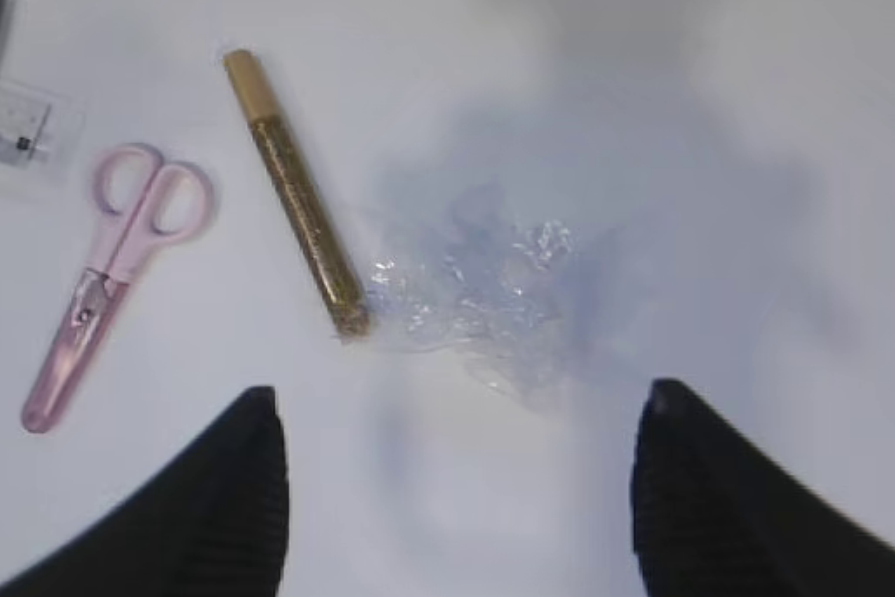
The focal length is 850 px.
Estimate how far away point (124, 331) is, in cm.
35.2
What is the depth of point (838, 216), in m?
0.333
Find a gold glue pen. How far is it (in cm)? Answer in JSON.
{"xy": [326, 256], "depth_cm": 33.7}
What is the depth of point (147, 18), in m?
0.371
